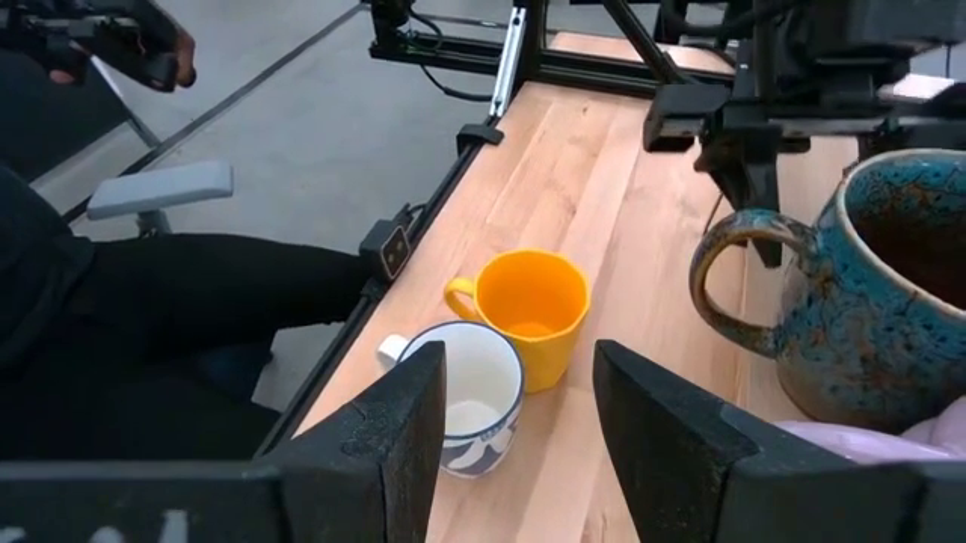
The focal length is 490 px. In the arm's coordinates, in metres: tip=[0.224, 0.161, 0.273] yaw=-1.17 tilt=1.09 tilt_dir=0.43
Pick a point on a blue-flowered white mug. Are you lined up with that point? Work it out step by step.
Blue-flowered white mug: at (485, 367)
Spot straight below the gripper: below the image
Offset right in the image ≈ -0.017 m
Offset up in the image ≈ 0.113 m
Image right, in the arm's axes = (cos(yaw), sin(yaw)) = (cos(-1.17), sin(-1.17)) = (0.390, -0.921)
Image up, in the arm's axes = (-sin(yaw), cos(yaw)) = (0.921, 0.390)
Move = offset right × image right + offset up × image up = -0.017 × (0.390, -0.921) + 0.113 × (0.921, 0.390) = (0.097, 0.060) m
New position = tip + move = (0.224, 0.161) + (0.097, 0.060) = (0.321, 0.221) m
Length of the move = √(0.097² + 0.060²) = 0.114 m
Lined up (within 0.02 m)? 0.114 ≥ 0.02, so no
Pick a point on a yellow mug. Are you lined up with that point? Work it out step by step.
Yellow mug: at (529, 291)
Spot straight below the gripper: below the image
Offset right in the image ≈ 0.019 m
Offset up in the image ≈ 0.209 m
Image right, in the arm's axes = (cos(yaw), sin(yaw)) = (cos(-1.17), sin(-1.17)) = (0.390, -0.921)
Image up, in the arm's axes = (-sin(yaw), cos(yaw)) = (0.921, 0.390)
Move = offset right × image right + offset up × image up = 0.019 × (0.390, -0.921) + 0.209 × (0.921, 0.390) = (0.200, 0.064) m
New position = tip + move = (0.224, 0.161) + (0.200, 0.064) = (0.424, 0.225) m
Length of the move = √(0.200² + 0.064²) = 0.210 m
Lined up (within 0.02 m)? 0.210 ≥ 0.02, so no
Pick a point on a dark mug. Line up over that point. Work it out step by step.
Dark mug: at (864, 344)
Spot straight below the gripper: below the image
Offset right in the image ≈ 0.130 m
Offset up in the image ≈ 0.043 m
Image right, in the arm's axes = (cos(yaw), sin(yaw)) = (cos(-1.17), sin(-1.17)) = (0.390, -0.921)
Image up, in the arm's axes = (-sin(yaw), cos(yaw)) = (0.921, 0.390)
Move = offset right × image right + offset up × image up = 0.130 × (0.390, -0.921) + 0.043 × (0.921, 0.390) = (0.090, -0.103) m
New position = tip + move = (0.224, 0.161) + (0.090, -0.103) = (0.314, 0.058) m
Length of the move = √(0.090² + (-0.103)²) = 0.137 m
Lined up to begin with (within 0.02 m)? 0.137 ≥ 0.02, so no
